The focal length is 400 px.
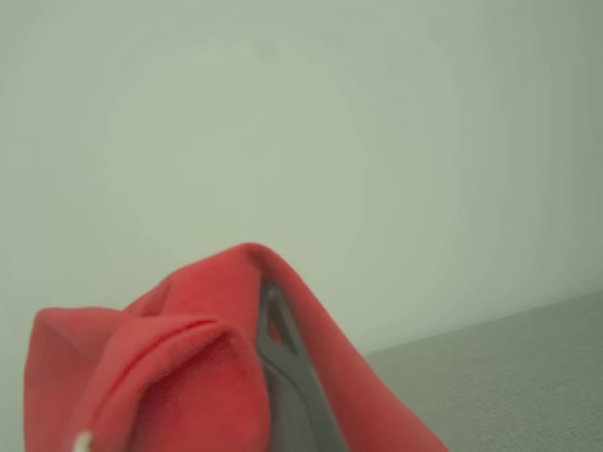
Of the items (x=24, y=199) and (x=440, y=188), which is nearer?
(x=24, y=199)

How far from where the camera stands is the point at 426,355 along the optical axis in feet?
1.72

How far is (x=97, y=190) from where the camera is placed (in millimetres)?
538

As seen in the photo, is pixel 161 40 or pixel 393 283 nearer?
pixel 161 40

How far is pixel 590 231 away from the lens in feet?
2.21

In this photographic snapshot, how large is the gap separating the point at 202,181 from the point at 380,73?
0.28m

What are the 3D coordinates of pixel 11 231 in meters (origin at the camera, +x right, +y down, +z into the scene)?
(-0.402, 0.005, 0.521)

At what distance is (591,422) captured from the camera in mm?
348

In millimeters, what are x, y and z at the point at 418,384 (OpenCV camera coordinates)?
(135, 182, 450)

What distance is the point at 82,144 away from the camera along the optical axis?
527mm

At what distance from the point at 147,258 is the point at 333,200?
11.10 inches

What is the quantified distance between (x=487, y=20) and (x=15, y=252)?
2.376 ft

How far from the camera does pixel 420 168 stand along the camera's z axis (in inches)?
24.00

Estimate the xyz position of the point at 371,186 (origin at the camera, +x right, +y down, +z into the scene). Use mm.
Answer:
(100, -55, 602)

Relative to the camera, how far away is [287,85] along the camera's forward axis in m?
0.56

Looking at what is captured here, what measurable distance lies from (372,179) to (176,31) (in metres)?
0.33

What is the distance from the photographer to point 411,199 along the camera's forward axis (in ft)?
2.01

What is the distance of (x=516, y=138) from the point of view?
627 mm

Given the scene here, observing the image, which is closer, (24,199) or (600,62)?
(24,199)

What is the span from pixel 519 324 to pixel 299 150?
15.52 inches

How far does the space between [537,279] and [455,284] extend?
14.3cm
